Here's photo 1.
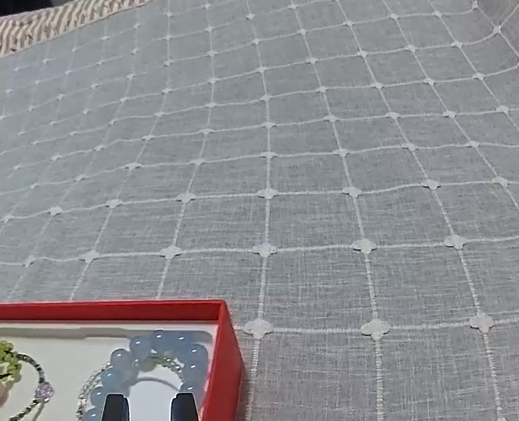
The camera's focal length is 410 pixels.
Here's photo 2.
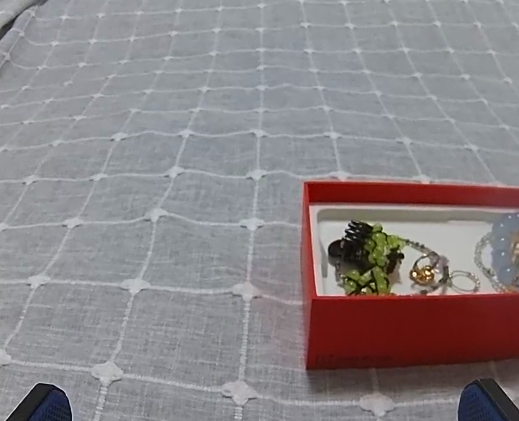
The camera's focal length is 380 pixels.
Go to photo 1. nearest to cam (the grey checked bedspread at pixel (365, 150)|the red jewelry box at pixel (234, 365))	red jewelry box
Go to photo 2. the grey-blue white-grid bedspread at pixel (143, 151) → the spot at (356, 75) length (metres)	0.317
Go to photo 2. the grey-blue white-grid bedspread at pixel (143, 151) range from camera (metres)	0.427
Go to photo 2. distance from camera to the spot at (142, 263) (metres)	0.301
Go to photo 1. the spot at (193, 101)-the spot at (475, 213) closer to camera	spot at (475, 213)
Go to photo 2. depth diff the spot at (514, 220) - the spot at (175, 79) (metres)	-0.343
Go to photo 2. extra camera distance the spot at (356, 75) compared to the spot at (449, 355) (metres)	0.366
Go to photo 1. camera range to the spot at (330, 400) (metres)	0.201
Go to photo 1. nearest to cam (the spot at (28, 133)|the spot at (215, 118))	spot at (215, 118)
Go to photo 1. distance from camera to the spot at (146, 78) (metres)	0.629
